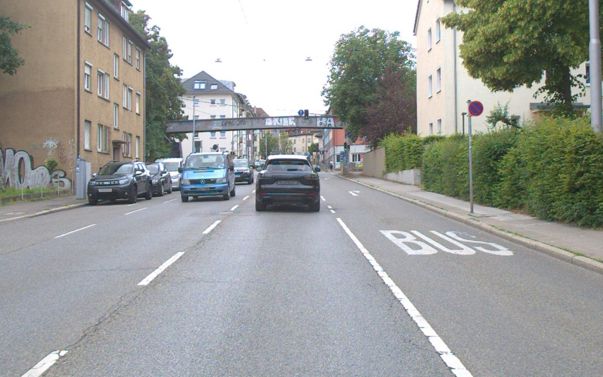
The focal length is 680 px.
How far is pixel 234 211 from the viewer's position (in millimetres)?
20697

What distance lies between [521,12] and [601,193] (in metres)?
10.6

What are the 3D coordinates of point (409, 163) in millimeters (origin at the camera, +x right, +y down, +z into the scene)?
(6156, -1360, 38617)

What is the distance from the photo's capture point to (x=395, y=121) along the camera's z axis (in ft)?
171

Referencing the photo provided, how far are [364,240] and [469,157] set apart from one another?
33.9ft

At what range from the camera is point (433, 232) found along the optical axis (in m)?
14.8

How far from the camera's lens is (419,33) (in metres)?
47.0

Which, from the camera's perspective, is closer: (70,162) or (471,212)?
(471,212)

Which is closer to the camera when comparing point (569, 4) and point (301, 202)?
point (301, 202)

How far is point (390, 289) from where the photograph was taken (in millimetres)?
8146

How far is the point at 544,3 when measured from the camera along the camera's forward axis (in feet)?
73.3

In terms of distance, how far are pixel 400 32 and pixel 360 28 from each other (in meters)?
3.39

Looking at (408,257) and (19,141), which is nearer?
(408,257)

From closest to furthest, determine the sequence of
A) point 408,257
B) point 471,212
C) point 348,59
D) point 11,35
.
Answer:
point 408,257
point 471,212
point 11,35
point 348,59

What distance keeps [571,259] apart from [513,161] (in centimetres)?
871

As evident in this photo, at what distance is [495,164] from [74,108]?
2077 cm

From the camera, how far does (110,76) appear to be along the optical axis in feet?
127

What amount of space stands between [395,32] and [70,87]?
32.9 metres

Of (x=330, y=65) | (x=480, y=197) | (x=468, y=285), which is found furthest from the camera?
(x=330, y=65)

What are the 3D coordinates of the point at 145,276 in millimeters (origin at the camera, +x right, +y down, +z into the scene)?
(-2051, 1099, 8959)

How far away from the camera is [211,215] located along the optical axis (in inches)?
769

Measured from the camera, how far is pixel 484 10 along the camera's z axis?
992 inches

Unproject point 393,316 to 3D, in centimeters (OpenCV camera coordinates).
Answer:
(90, 119, 665)
